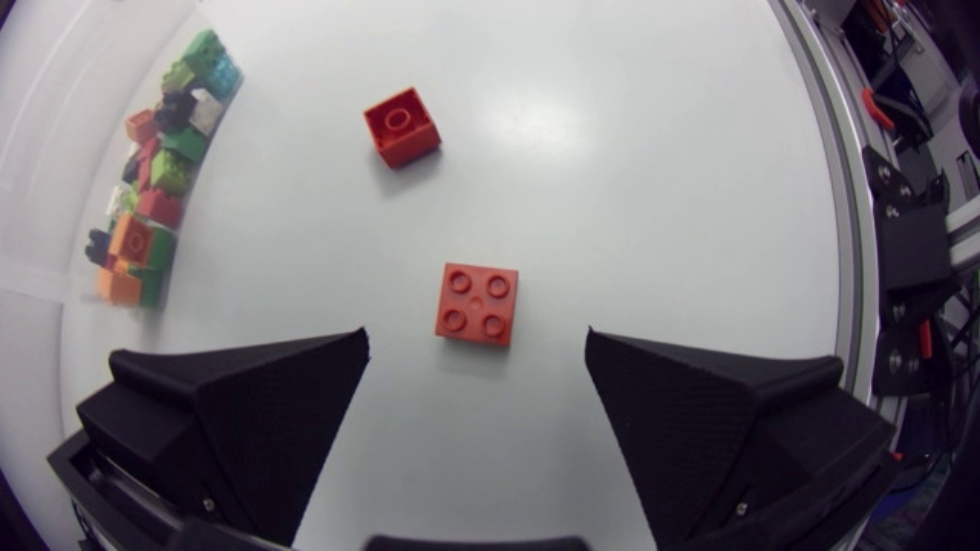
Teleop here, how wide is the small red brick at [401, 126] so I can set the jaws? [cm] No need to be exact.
approx. 3 centimeters
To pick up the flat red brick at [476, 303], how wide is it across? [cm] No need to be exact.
approx. 3 centimeters
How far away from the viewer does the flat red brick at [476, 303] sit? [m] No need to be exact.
approx. 0.14 meters
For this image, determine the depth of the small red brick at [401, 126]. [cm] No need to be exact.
approx. 17 centimeters
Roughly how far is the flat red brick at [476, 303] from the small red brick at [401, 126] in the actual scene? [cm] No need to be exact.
approx. 10 centimeters
